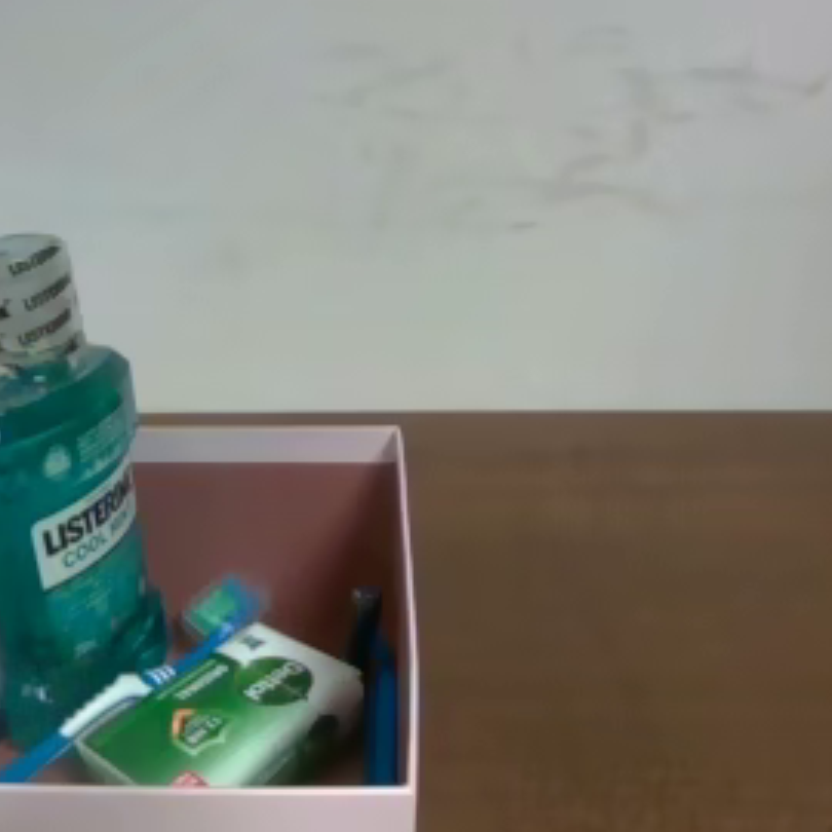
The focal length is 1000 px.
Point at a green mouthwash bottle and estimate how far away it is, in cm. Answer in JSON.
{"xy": [44, 420], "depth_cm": 30.2}
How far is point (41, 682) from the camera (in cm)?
34.0
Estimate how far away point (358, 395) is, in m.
0.62
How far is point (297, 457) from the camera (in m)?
0.38
